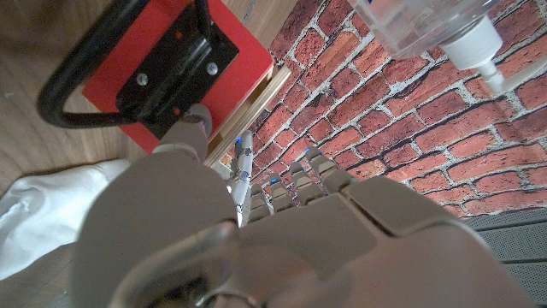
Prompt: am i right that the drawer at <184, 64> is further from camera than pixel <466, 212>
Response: no

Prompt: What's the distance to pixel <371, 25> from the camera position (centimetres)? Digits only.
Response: 18.4

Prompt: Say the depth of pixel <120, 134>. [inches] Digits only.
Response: 9.3

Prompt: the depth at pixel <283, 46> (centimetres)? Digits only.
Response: 55.2

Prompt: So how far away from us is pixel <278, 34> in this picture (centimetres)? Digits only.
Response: 53.8

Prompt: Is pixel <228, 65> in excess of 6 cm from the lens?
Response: yes

